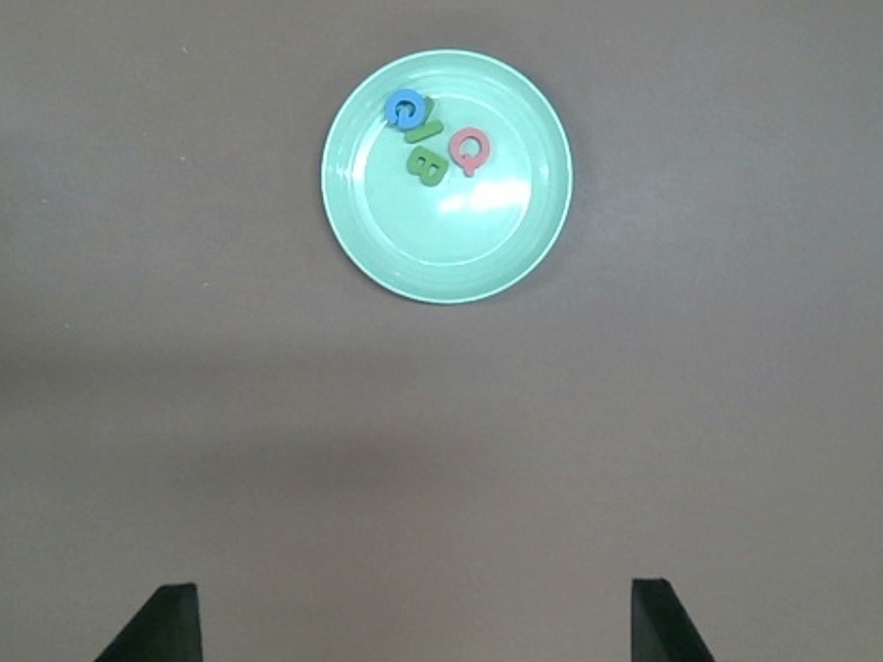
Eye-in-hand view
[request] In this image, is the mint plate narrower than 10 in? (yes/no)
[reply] Yes.
